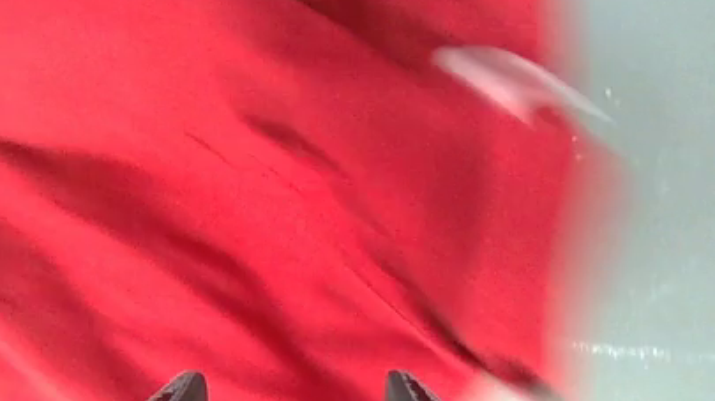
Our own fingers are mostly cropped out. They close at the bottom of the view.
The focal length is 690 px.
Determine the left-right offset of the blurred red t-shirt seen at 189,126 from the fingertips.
3.3 centimeters to the left
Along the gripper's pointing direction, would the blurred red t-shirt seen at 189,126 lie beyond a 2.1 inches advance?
yes
